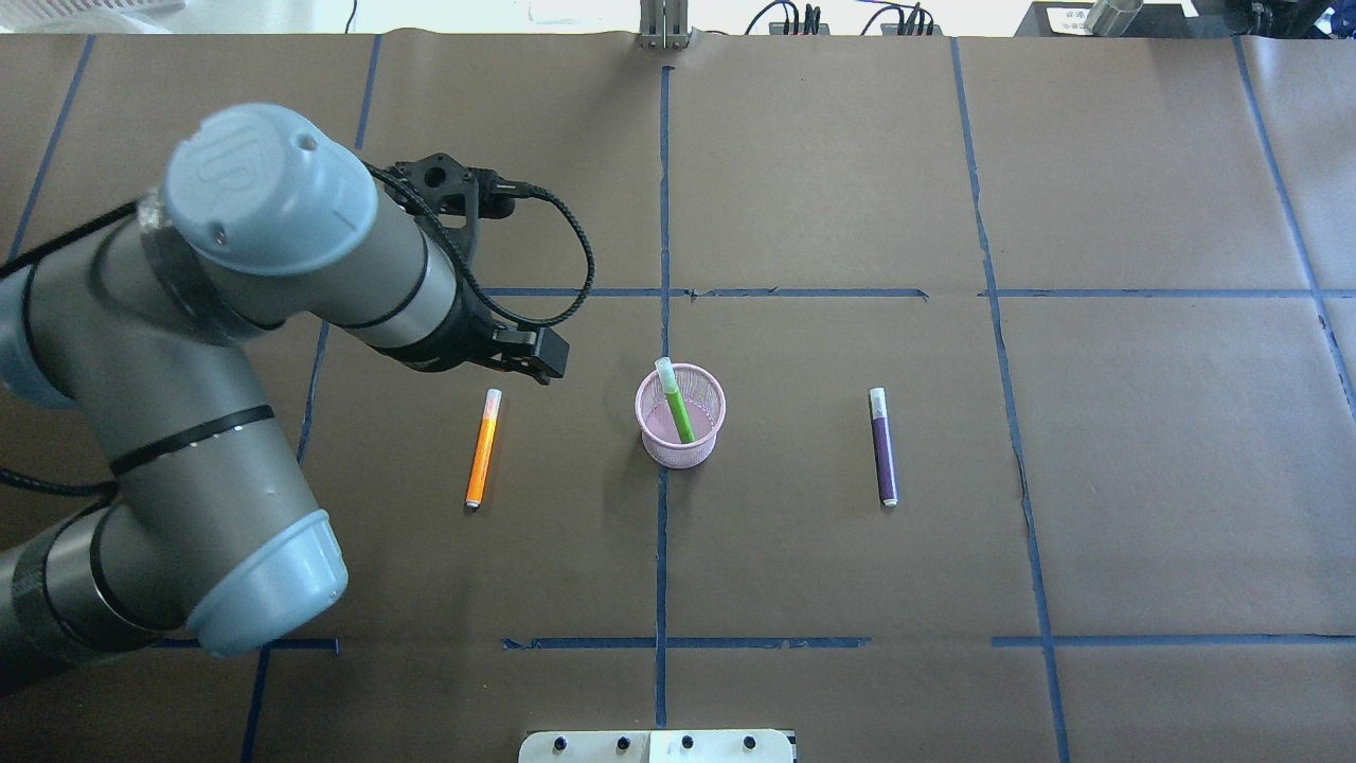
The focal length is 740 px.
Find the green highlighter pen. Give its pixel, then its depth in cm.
(664, 369), 75.1 cm
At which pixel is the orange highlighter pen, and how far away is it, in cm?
(492, 404), 84.1 cm
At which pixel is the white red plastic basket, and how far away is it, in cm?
(15, 15), 114.1 cm
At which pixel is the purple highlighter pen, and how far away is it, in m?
(885, 454), 0.818 m
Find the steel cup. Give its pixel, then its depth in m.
(1107, 18), 1.073 m
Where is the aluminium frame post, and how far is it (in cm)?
(663, 23), 99.2 cm
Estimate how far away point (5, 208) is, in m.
0.929
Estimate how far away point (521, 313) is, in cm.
89.0
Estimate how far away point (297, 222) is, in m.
0.319
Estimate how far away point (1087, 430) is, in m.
0.842
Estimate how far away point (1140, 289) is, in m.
0.901
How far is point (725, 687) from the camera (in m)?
0.740
